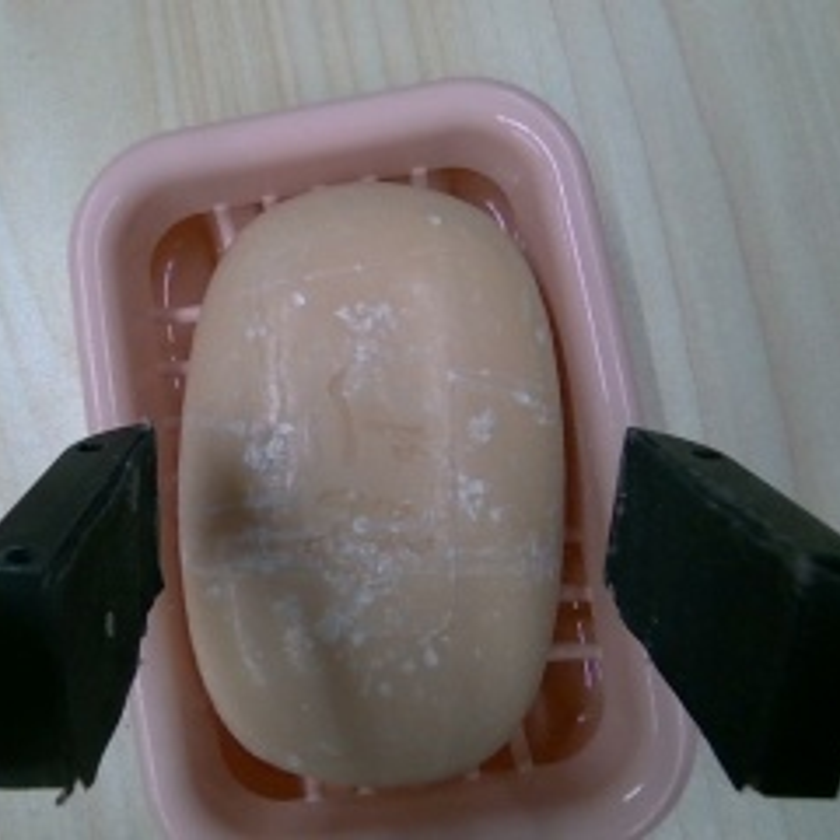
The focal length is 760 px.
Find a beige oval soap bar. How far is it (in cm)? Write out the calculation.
Pixel: (369, 467)
Opposite edges: (371, 187), (371, 782)
Apparent size = 782 - 187 = 595 px
Actual size: about 8.8 cm
Distance from the camera = focal length * actual size / apparent size = 760 * 8.8 / 595 = 11.2 cm
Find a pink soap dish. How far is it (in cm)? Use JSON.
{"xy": [586, 775], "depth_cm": 11.7}
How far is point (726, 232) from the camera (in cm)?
14.8
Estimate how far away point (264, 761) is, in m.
0.118
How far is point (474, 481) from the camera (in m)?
0.105
